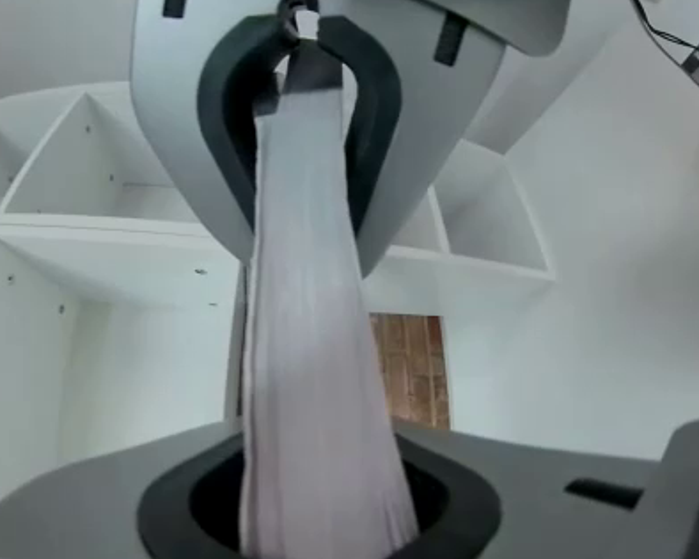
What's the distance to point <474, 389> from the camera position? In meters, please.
0.515 meters
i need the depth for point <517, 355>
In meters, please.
0.462 meters
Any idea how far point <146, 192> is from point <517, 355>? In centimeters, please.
82.9 centimeters
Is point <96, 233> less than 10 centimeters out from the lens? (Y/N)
N
